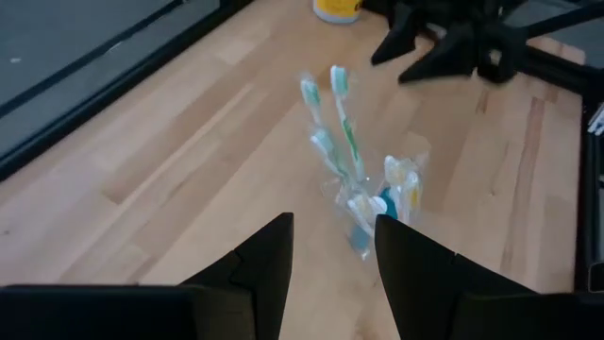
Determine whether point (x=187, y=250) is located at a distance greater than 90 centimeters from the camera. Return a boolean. false
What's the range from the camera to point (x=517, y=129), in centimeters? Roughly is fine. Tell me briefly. Point (x=517, y=129) has a depth from the camera of 55 centimeters.
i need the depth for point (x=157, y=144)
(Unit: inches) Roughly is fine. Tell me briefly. Relative to the camera, point (x=157, y=144) sits at a depth of 18 inches.
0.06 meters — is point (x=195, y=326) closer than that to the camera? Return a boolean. true
